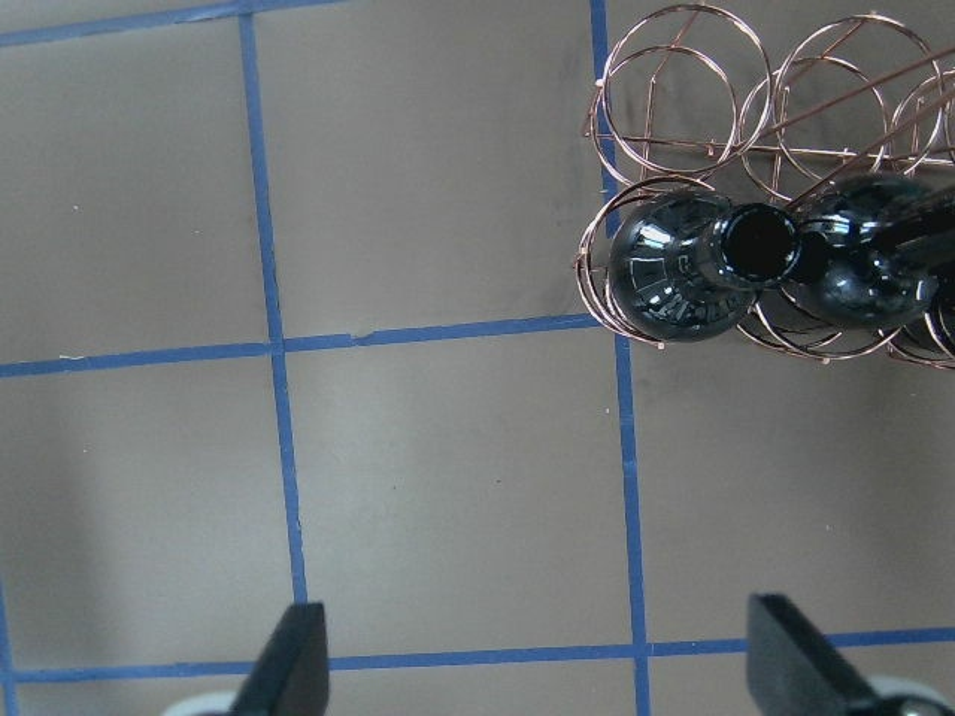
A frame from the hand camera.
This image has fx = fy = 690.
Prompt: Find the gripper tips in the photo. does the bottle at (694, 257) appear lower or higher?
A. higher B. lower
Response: A

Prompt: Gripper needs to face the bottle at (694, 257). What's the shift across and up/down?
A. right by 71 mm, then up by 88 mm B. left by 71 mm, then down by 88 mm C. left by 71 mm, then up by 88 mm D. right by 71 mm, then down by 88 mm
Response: A

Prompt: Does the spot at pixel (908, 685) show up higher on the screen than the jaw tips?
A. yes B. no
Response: B

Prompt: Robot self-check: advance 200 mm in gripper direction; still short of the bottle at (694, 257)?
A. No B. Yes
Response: A

